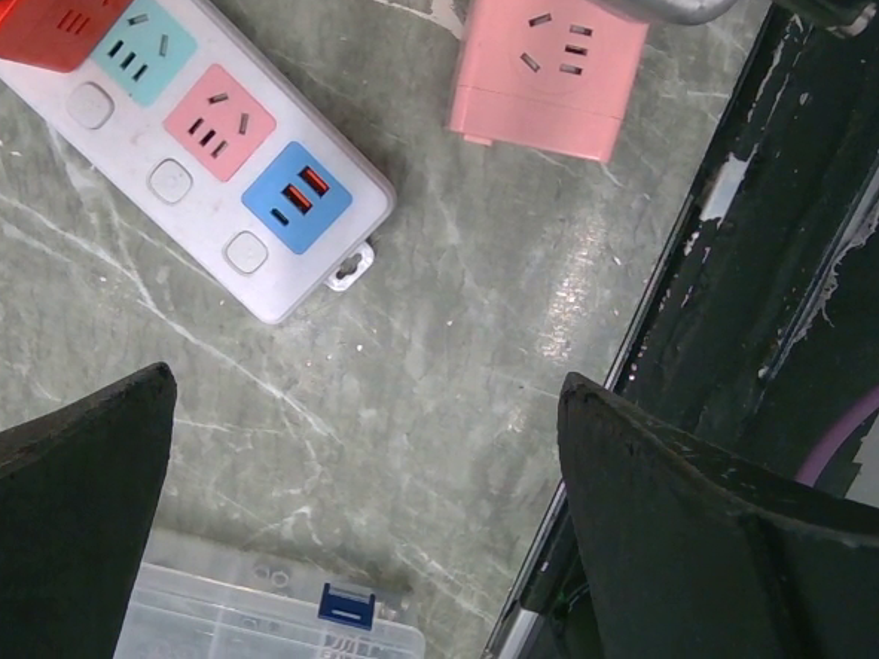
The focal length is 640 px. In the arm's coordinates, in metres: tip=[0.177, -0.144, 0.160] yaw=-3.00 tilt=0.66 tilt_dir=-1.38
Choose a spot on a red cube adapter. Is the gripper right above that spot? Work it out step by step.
Red cube adapter: at (40, 27)
Going straight down, the gripper lands at: (394, 269)
Error right in the picture: about -0.114 m
Error up in the picture: about 0.091 m
Picture right, in the arm's axes = (cos(yaw), sin(yaw)) = (cos(-3.00), sin(-3.00)) = (-0.990, -0.141)
Picture up, in the arm's axes = (-sin(yaw), cos(yaw)) = (0.141, -0.990)
Move = error right * picture right + error up * picture up = -0.114 * (-0.990, -0.141) + 0.091 * (0.141, -0.990) = (0.126, -0.074) m
Target = tip + move = (0.177, -0.144) + (0.126, -0.074) = (0.303, -0.218) m
Distance to move = sqrt(0.126^2 + (-0.074)^2) = 0.146 m
Lined up (within 0.02 m)? 0.146 >= 0.02, so no
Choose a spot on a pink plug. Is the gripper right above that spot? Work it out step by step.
Pink plug: at (549, 63)
Going straight down, the gripper lands at: (394, 269)
Error right in the picture: about 0.054 m
Error up in the picture: about 0.082 m
Picture right, in the arm's axes = (cos(yaw), sin(yaw)) = (cos(-3.00), sin(-3.00)) = (-0.990, -0.141)
Picture up, in the arm's axes = (-sin(yaw), cos(yaw)) = (0.141, -0.990)
Move = error right * picture right + error up * picture up = 0.054 * (-0.990, -0.141) + 0.082 * (0.141, -0.990) = (-0.042, -0.089) m
Target = tip + move = (0.177, -0.144) + (-0.042, -0.089) = (0.135, -0.233) m
Distance to move = sqrt((-0.042)^2 + (-0.089)^2) = 0.098 m
Lined up (within 0.02 m)? 0.098 >= 0.02, so no
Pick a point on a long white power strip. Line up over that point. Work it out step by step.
Long white power strip: at (177, 109)
Going straight down, the gripper lands at: (394, 269)
Error right in the picture: about -0.085 m
Error up in the picture: about 0.069 m
Picture right, in the arm's axes = (cos(yaw), sin(yaw)) = (cos(-3.00), sin(-3.00)) = (-0.990, -0.141)
Picture up, in the arm's axes = (-sin(yaw), cos(yaw)) = (0.141, -0.990)
Move = error right * picture right + error up * picture up = -0.085 * (-0.990, -0.141) + 0.069 * (0.141, -0.990) = (0.094, -0.056) m
Target = tip + move = (0.177, -0.144) + (0.094, -0.056) = (0.271, -0.200) m
Distance to move = sqrt(0.094^2 + (-0.056)^2) = 0.109 m
Lined up already (within 0.02 m)? 0.109 >= 0.02, so no
